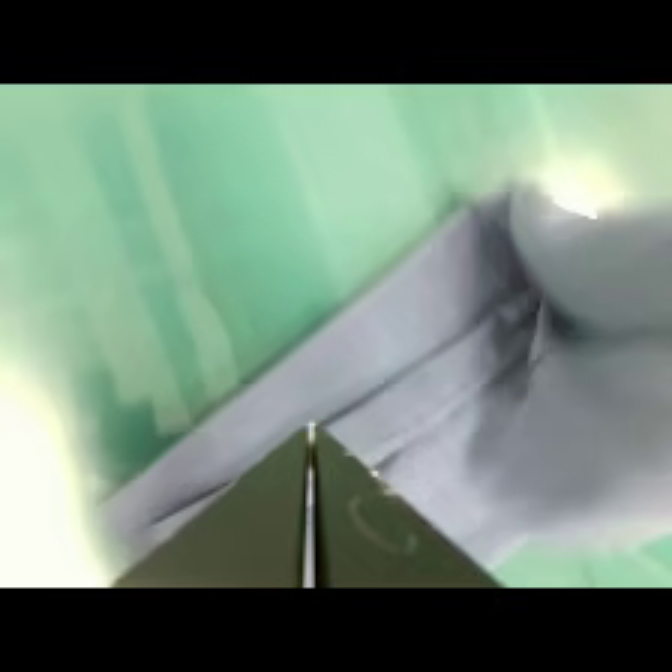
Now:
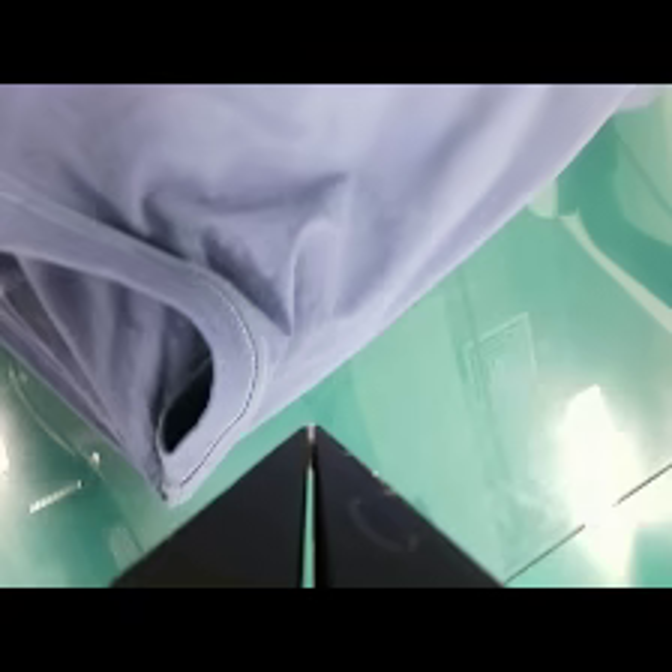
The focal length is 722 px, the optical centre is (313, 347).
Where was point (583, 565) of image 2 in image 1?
out of view
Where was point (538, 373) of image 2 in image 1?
out of view
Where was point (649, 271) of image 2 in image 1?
out of view
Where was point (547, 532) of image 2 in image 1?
out of view
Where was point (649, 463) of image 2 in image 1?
out of view
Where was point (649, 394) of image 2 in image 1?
out of view
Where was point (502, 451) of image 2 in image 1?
out of view
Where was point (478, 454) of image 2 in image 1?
out of view
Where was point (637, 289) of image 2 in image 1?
out of view
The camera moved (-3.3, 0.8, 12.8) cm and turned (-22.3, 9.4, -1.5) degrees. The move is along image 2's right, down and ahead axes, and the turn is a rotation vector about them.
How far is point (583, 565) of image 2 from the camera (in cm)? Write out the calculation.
Same point in image 1: out of view, so can't triangulate
Depth: about 50.6 cm
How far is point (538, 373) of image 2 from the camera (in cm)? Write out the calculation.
Same point in image 1: out of view, so can't triangulate
Depth: about 44.3 cm
